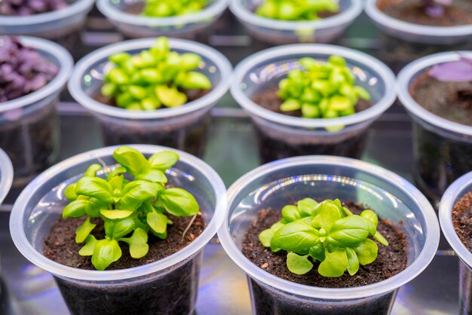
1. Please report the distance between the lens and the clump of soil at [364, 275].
38.9 centimetres
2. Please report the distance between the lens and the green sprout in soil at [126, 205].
39.0 centimetres
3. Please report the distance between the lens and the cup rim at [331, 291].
36.6 centimetres
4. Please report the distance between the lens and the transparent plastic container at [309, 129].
47.8 centimetres
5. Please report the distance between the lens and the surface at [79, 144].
55.9 centimetres
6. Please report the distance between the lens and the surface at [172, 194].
40.3 centimetres
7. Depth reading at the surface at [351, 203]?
43.4 centimetres
